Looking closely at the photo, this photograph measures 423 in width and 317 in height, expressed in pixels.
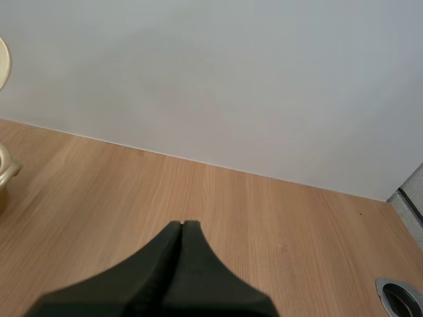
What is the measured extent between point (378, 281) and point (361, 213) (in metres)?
0.146

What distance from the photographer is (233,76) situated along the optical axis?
412mm

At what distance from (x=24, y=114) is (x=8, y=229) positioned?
0.831 ft

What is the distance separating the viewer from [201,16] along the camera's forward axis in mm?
362

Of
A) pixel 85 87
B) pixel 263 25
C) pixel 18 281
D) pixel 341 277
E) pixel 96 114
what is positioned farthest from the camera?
pixel 96 114

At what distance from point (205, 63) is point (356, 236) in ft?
1.326

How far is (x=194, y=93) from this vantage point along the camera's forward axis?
43.3 cm

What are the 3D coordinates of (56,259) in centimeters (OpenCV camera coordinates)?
(-19.5, 12.2, 31.5)

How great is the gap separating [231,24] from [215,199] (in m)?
0.280

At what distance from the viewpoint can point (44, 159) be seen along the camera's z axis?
1.428 feet

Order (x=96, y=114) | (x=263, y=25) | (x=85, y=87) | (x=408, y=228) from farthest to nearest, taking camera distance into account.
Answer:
(x=408, y=228) → (x=96, y=114) → (x=85, y=87) → (x=263, y=25)

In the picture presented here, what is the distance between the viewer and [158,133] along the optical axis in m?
0.487

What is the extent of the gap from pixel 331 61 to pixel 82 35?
0.383 m

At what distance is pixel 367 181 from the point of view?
0.527 meters

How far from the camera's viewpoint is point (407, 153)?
48.0cm

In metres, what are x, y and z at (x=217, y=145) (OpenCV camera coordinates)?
(0.009, -0.031, 0.494)

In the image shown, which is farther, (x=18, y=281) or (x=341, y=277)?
(x=341, y=277)

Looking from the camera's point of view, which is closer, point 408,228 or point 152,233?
point 152,233

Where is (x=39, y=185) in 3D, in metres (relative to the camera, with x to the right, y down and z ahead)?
(-0.270, 0.037, 0.394)

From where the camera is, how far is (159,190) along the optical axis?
439mm

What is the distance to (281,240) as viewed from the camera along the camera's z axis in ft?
1.361

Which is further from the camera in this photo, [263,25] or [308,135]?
[308,135]

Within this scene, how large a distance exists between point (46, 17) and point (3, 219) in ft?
0.970
